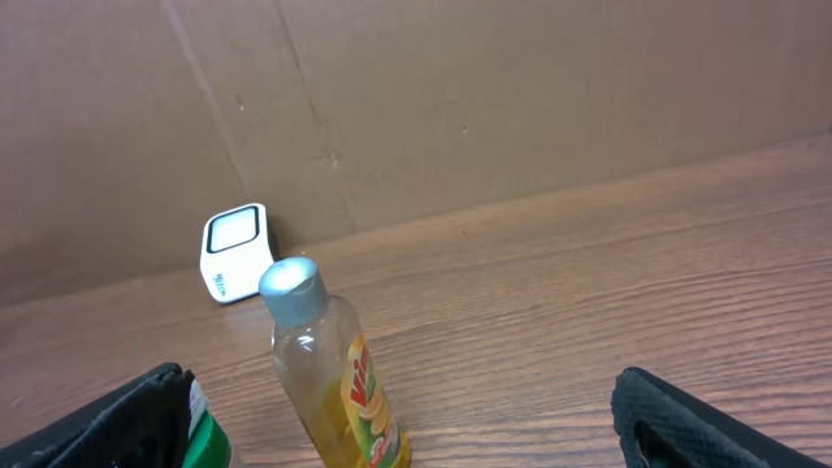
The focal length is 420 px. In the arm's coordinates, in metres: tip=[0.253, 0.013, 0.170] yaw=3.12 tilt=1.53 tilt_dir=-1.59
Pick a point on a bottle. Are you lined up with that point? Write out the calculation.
Bottle: pixel (330, 381)
Where the gripper would land if it went straight down: below the picture
Error right in the picture ≈ -0.065 m
Error up in the picture ≈ 0.094 m
Picture right, in the arm's axes = (cos(yaw), sin(yaw)) = (cos(3.12), sin(3.12)) = (-1.000, 0.022)
Picture up, in the arm's axes = (-sin(yaw), cos(yaw)) = (-0.022, -1.000)
Move = error right × picture right + error up × picture up = -0.065 × (-1.000, 0.022) + 0.094 × (-0.022, -1.000) = (0.063, -0.095) m
Goal = tip + move = (0.253, 0.013) + (0.063, -0.095) = (0.316, -0.082) m
Distance to move = √(0.063² + (-0.095)²) = 0.114 m
Lined up (within 0.02 m)? 0.114 ≥ 0.02, so no
